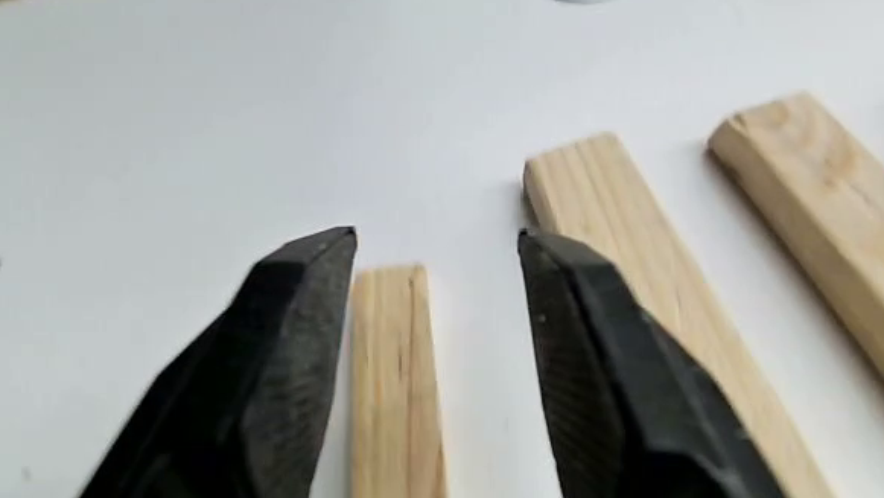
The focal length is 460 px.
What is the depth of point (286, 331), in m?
0.06
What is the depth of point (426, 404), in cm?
12.6
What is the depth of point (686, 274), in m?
0.14
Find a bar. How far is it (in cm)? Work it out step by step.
Position in the image: (396, 407)
Edges: (352, 395), (437, 395)
Size in pixels = 437 - 352 = 85 px
Real size ≈ 2.4 cm
Distance from the camera = focal length * real size / size in pixels = 460 * 2.4 / 85 = 13.0 cm
